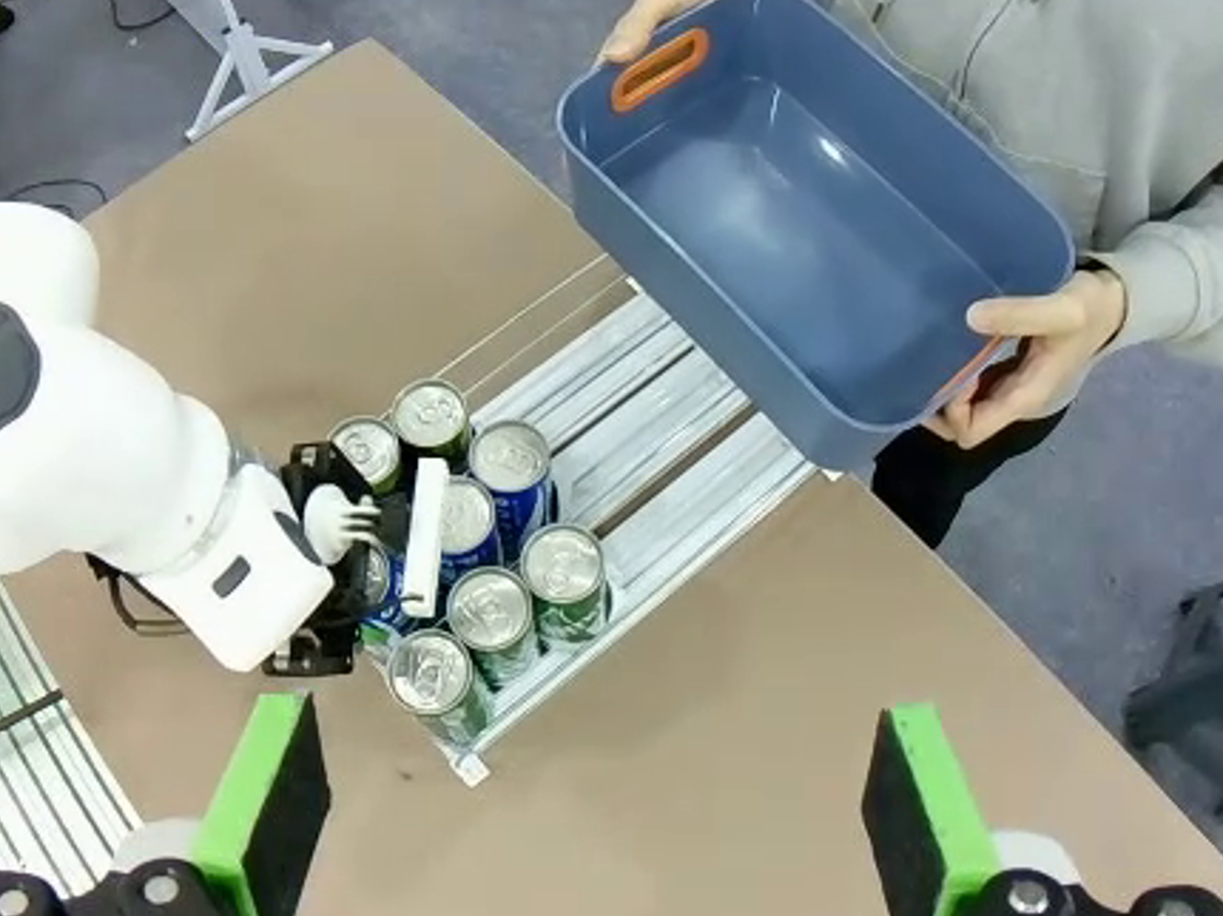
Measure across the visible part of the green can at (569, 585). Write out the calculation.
Actual size ≈ 4.5 cm
Edge pixels: (533, 595), (605, 577)
Size in the image = sqrt((605 - 533)^2 + (595 - 577)^2) = 74 px
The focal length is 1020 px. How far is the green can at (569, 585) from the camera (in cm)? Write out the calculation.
Depth = focal length * actual size / size in the image = 1020 * 4.5 / 74 = 62.0 cm
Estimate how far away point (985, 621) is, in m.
0.737
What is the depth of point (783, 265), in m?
0.645
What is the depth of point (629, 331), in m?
0.845
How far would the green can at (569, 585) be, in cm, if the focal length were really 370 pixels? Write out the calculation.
Depth = focal length * actual size / size in the image = 370 * 4.5 / 74 = 22.5 cm
